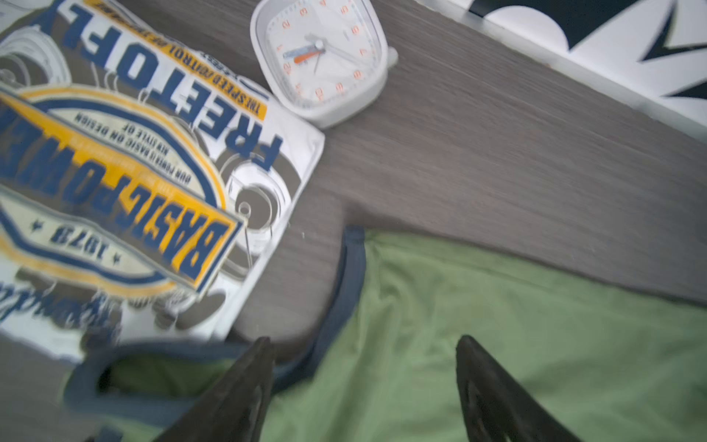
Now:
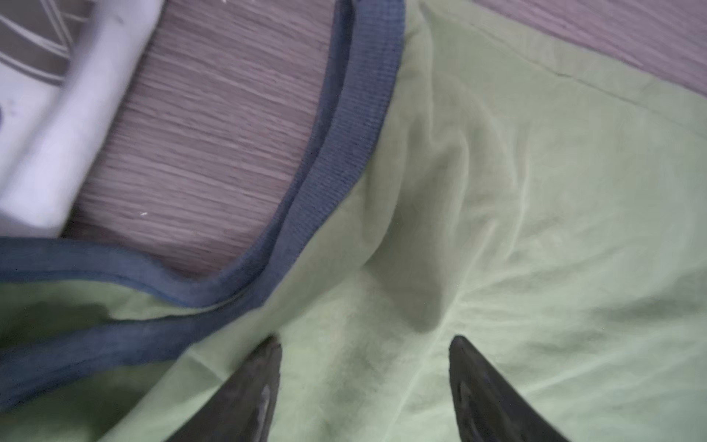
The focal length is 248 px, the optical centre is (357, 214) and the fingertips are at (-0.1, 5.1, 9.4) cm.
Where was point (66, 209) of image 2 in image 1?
[228, 330]
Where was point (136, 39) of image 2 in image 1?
[269, 255]
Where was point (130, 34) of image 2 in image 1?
[268, 255]
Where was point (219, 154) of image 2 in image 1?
[294, 299]
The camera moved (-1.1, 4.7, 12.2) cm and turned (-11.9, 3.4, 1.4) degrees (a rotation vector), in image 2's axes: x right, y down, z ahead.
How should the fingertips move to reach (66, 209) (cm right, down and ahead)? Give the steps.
Match in image 1: (228, 330)
Lens distortion: small
With the camera's turn undone = (228, 330) rotated by (11.9, -3.4, -1.4) degrees = (221, 278)
Shift in x = 221 - 66 = 155 px
Pixels from centre = 221 - 357 = -136 px
Depth = (focal length * move right - pixels from centre * move ahead) / shift = (248 * (-1.1) - (-136) * 12.2) / 155 = (-272.8 - (-1659.2)) / 155 = 1386.4 / 155 = 8.9 cm
Right of the camera = (x - centre x) * depth / focal length = (66 - 357) * 8.9 / 248 = -10.4 cm
Down from the camera = (y - centre y) * depth / focal length = (209 - 214) * 8.9 / 248 = -0.2 cm
From the fingertips = (right, down, depth) - fingertips = (-10.4, -0.2, 8.9) - (-0.1, 5.1, 9.4) = (-10.3, -5.3, -0.5) cm
Would the fingertips close on that exact spot? no
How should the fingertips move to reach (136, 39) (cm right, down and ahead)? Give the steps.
Match in image 1: (269, 255)
Lens distortion: small, but non-square pixels can throw off triangulation
Depth: about 8.4 cm
Right of the camera: about -7.5 cm
Down from the camera: about -5.6 cm
From the fingertips = (right, down, depth) - fingertips = (-7.5, -5.6, 8.4) - (-0.1, 5.1, 9.4) = (-7.4, -10.7, -1.0) cm
Would the fingertips close on that exact spot? no
